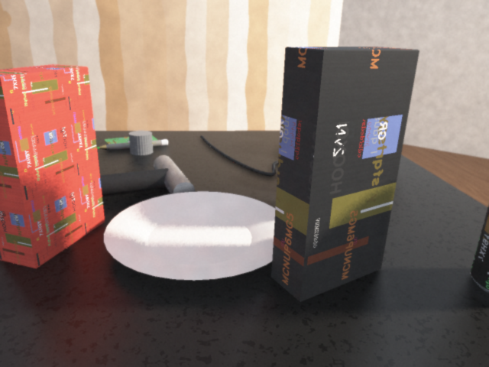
the box at pixel [46, 162] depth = 33 cm
the plate at pixel [193, 235] camera depth = 39 cm
distant one of the cap at pixel [140, 142], the point at [247, 76] = the point at [247, 76]
